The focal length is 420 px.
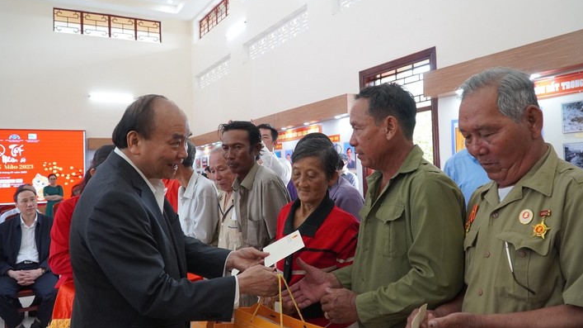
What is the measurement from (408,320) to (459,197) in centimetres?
47

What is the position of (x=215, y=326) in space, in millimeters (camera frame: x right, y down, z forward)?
(-294, 630, 1623)

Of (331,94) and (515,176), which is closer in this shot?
(515,176)

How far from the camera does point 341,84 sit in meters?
6.78

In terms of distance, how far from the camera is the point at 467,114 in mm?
1296

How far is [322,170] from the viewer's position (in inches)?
79.3

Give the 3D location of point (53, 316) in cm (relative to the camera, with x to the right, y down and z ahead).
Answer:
(-151, 97, 265)

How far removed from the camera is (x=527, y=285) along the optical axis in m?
1.10

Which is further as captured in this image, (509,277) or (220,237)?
(220,237)

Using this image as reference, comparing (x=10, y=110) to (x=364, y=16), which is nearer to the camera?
(x=364, y=16)

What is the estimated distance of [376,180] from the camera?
174cm

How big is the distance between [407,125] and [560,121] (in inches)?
93.6

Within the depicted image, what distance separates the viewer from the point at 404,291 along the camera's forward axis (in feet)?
4.42

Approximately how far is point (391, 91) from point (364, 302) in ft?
2.59

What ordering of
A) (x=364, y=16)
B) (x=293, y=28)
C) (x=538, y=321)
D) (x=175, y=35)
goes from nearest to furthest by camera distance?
(x=538, y=321) < (x=364, y=16) < (x=293, y=28) < (x=175, y=35)

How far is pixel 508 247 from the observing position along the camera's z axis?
1.16 m

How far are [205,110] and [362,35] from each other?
7741 mm

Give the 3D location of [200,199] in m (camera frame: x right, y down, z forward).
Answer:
(-0.68, 0.27, 3.13)

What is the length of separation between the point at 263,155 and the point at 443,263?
11.2 ft

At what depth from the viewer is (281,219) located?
7.14ft

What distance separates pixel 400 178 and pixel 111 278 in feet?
3.45

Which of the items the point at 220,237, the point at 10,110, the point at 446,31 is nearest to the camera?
the point at 220,237

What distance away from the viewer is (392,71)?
5.74 m
